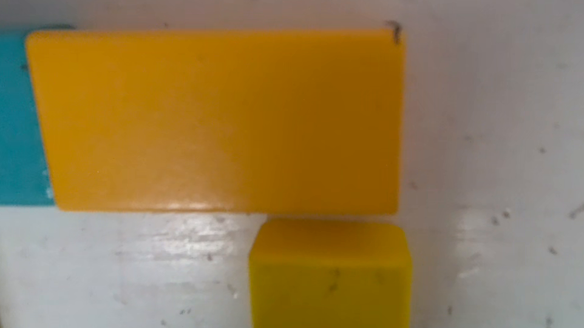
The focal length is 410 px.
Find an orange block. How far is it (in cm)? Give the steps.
Pixel: (189, 120)
Edges: (215, 32), (216, 210)
Span in the image = √((216 − 215)² + (210 − 32)²) = 178 px
True span ≈ 2.8 cm
Distance from the camera = focal length × true span / span in the image = 410 × 2.8 / 178 = 6.4 cm
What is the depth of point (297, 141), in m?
0.07
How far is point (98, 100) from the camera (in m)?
0.07
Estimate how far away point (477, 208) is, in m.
0.08
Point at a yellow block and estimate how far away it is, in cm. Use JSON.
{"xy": [327, 270], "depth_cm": 7.0}
